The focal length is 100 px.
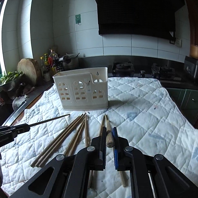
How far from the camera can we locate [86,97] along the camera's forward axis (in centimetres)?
34.6

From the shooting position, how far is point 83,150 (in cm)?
7.1

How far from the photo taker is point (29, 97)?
616 millimetres

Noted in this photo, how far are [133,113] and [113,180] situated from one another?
0.23 metres

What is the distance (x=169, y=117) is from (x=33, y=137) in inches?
19.07

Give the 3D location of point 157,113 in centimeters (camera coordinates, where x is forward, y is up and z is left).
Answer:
(31.2, -4.9, -21.3)

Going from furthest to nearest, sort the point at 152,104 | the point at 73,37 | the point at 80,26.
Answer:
1. the point at 73,37
2. the point at 80,26
3. the point at 152,104

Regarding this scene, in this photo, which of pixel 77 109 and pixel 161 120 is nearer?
pixel 161 120

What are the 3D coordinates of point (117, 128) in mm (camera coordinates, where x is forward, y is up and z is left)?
(281, -86, -54)

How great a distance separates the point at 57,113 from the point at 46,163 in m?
0.21

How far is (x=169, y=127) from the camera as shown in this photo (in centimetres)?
24.4

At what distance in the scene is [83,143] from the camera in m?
0.24

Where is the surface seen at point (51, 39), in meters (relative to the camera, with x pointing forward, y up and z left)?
(0.997, 0.769, 0.630)

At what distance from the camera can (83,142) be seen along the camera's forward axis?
248 millimetres

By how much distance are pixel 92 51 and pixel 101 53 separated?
11.3cm

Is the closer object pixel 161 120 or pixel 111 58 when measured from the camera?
pixel 161 120

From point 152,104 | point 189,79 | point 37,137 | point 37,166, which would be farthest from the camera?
point 189,79

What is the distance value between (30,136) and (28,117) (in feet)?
0.46

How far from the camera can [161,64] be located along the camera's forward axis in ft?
3.21

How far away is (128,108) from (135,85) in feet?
0.70

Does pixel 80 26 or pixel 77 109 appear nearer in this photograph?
pixel 77 109

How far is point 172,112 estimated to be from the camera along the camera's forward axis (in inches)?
11.80

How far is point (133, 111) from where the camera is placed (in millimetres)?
339
